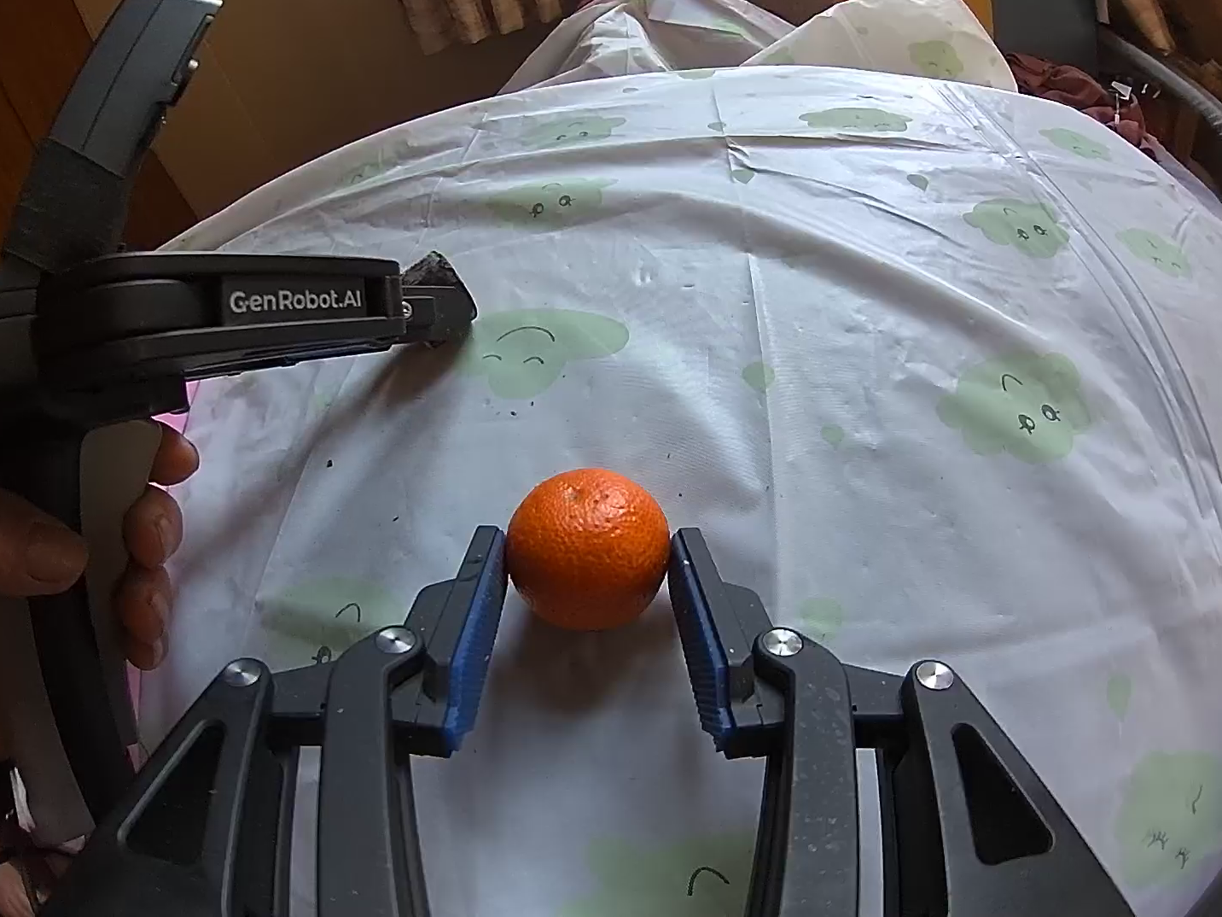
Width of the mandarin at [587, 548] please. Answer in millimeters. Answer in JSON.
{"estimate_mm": 37}
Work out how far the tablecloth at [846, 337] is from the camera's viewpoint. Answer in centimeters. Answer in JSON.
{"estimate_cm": 16.4}
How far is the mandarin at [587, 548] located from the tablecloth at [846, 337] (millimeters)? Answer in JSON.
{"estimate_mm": 118}
